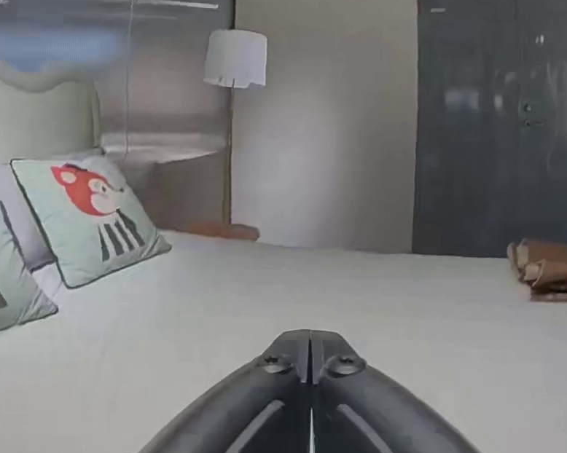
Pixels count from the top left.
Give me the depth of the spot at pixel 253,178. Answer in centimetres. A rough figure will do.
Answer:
Approx. 309 centimetres
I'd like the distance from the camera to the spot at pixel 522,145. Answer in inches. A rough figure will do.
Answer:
Approx. 97 inches
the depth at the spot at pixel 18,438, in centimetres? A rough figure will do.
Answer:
Approx. 47 centimetres
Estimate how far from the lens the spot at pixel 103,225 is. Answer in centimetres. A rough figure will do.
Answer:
Approx. 113 centimetres
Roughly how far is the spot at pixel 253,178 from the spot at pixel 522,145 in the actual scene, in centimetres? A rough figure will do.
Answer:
Approx. 196 centimetres
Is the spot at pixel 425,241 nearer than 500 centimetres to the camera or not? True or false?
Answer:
True
